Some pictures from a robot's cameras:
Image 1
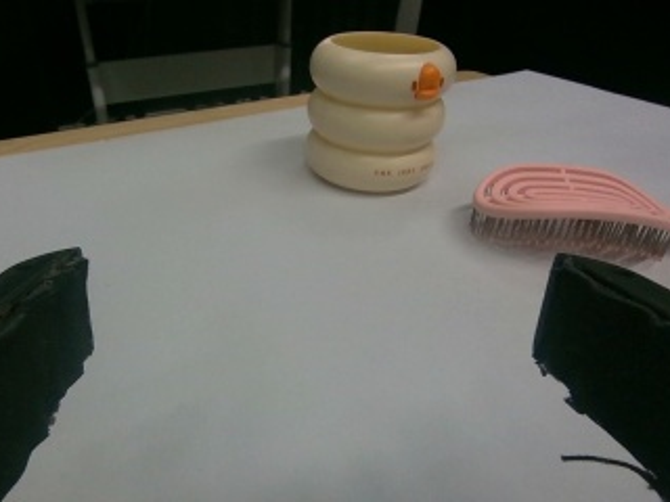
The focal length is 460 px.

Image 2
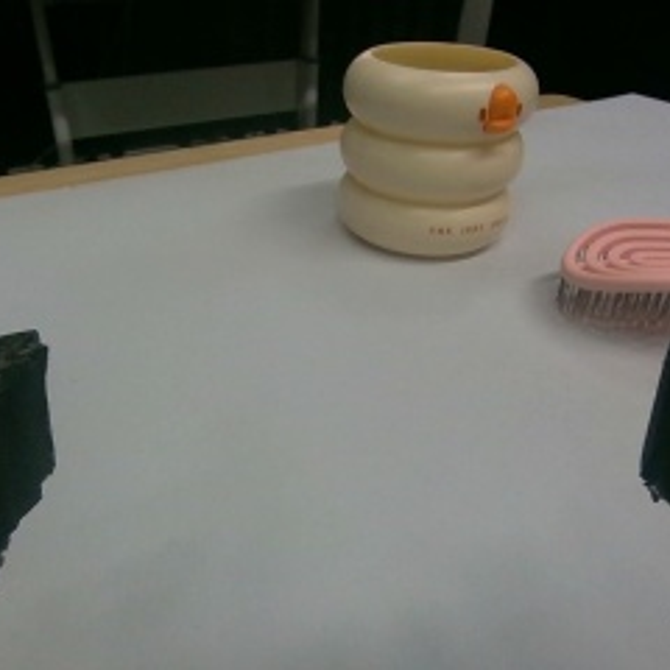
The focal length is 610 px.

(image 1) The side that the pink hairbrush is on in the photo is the right.
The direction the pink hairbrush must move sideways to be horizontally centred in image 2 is left.
